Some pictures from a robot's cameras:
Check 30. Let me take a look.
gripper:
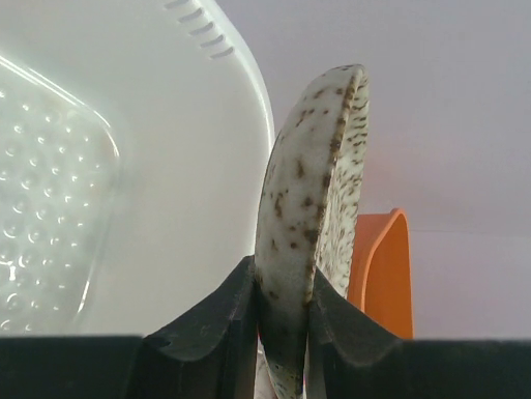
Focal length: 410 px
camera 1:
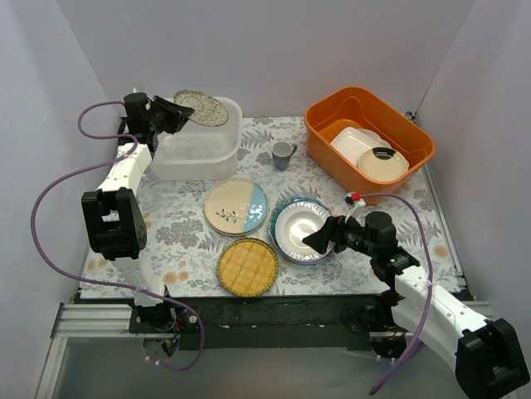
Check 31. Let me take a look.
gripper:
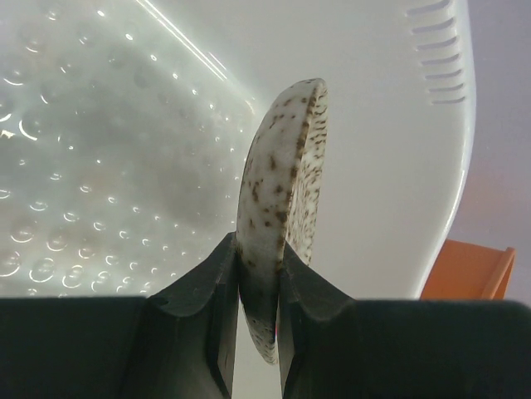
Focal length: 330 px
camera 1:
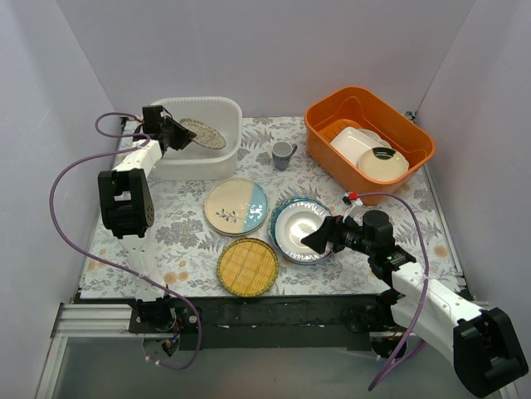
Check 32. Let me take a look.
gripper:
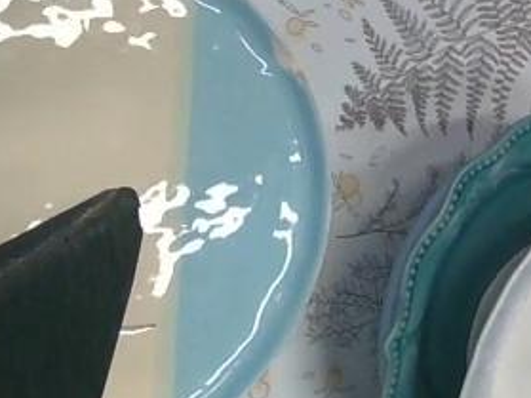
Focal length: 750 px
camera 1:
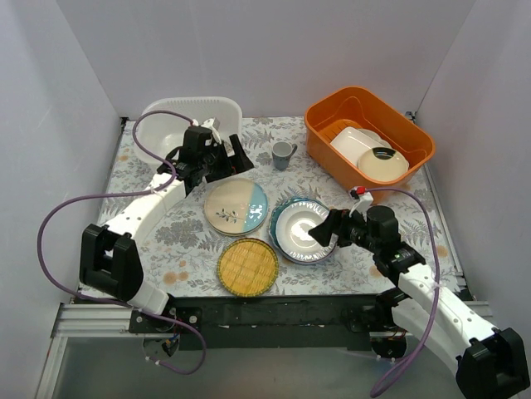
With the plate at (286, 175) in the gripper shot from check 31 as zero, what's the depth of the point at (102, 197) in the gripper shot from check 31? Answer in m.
0.107 m
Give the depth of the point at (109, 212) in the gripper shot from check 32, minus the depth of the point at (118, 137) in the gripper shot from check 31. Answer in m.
-0.058 m
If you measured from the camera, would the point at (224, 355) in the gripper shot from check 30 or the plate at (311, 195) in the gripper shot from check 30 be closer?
the point at (224, 355) in the gripper shot from check 30
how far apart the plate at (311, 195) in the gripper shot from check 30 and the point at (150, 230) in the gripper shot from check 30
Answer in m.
0.286 m
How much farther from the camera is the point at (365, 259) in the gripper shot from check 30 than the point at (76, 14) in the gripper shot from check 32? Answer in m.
0.220 m
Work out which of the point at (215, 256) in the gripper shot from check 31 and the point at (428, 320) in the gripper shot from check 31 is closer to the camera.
the point at (428, 320) in the gripper shot from check 31
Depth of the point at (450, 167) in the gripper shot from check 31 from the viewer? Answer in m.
0.230 m
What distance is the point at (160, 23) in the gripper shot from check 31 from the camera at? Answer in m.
0.196 m
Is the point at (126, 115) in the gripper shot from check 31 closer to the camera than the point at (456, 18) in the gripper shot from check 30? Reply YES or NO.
YES
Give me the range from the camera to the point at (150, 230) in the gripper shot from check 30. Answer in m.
0.354 m
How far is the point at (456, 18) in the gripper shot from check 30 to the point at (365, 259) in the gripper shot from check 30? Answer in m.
0.284 m
